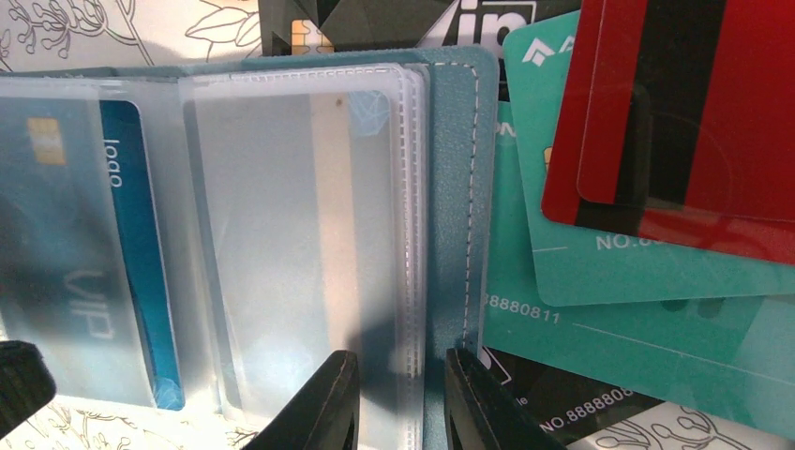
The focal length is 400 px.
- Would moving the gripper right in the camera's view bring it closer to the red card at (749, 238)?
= yes
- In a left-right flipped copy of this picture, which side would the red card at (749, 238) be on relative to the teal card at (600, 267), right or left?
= left
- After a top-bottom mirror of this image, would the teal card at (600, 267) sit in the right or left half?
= right
